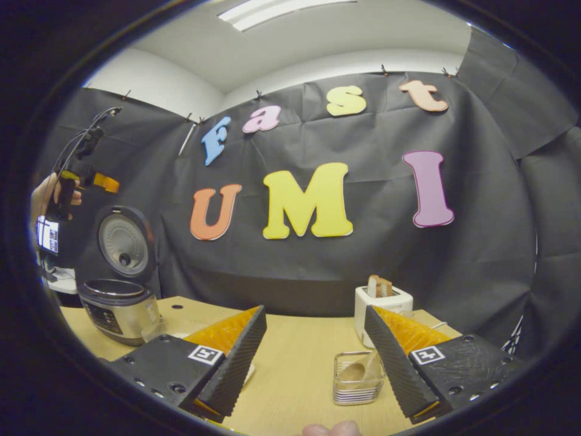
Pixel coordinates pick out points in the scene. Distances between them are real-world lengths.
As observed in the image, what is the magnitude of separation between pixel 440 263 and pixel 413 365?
2.240ft

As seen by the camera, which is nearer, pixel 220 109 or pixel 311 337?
pixel 311 337

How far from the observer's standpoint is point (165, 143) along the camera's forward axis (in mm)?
1212

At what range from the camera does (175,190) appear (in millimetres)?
1198

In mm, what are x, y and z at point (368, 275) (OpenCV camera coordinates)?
(274, 225, 635)

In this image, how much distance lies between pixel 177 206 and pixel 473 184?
1.542 m

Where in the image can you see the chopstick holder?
(357,379)

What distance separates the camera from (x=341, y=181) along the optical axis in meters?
0.736

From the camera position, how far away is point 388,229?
0.626m

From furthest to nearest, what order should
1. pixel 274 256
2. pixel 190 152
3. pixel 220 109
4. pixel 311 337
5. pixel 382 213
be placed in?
pixel 220 109
pixel 190 152
pixel 274 256
pixel 382 213
pixel 311 337

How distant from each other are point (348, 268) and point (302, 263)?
0.174m

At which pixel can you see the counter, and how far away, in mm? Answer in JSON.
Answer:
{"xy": [292, 375], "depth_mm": 295}

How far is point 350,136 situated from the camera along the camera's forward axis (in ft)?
2.501

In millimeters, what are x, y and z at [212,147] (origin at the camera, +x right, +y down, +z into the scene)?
(-521, -534, 1176)

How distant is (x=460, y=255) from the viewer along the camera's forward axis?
19.61 inches

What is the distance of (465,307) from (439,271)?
0.212 meters

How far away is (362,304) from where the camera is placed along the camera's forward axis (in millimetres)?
484

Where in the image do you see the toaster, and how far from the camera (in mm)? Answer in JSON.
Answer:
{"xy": [383, 302], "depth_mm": 409}

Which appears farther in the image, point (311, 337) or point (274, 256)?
point (274, 256)

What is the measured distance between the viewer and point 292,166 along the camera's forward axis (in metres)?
0.847
